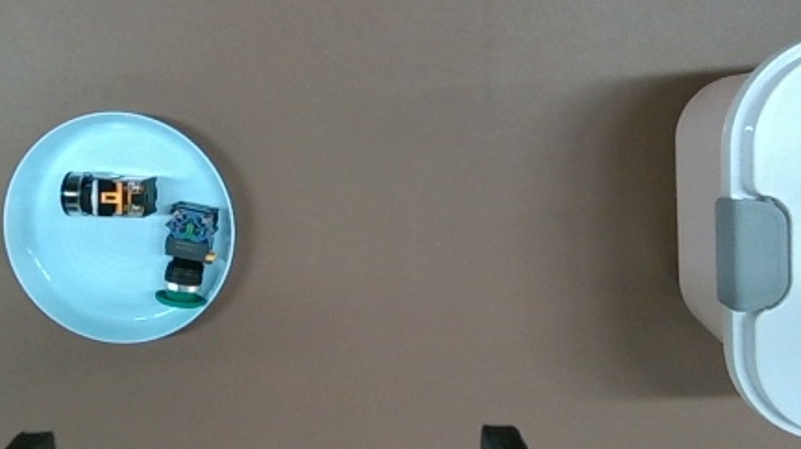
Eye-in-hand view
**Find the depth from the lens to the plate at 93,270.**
58.6 cm

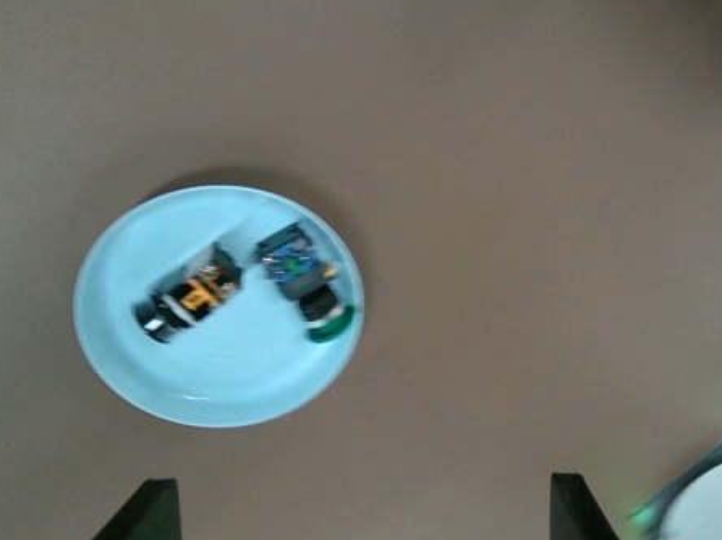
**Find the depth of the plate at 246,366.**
46.5 cm

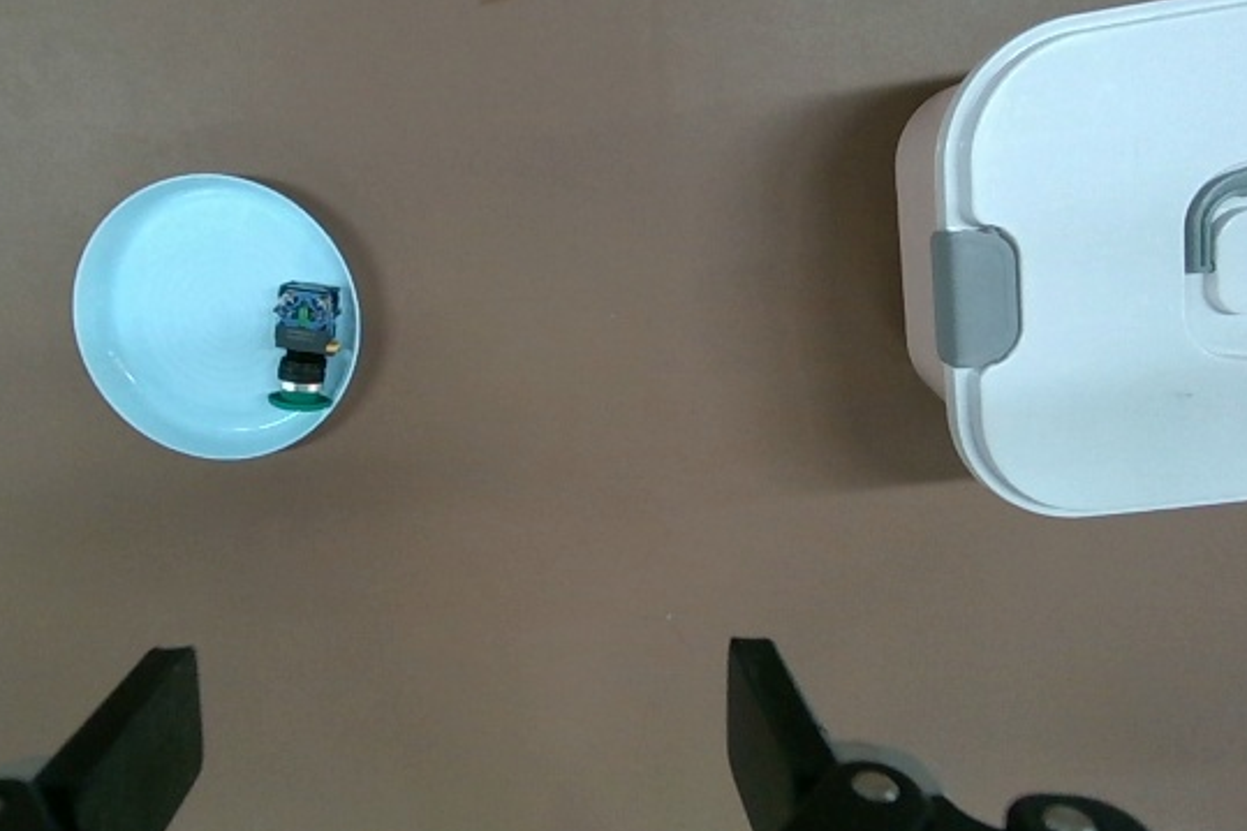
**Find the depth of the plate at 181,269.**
58.1 cm

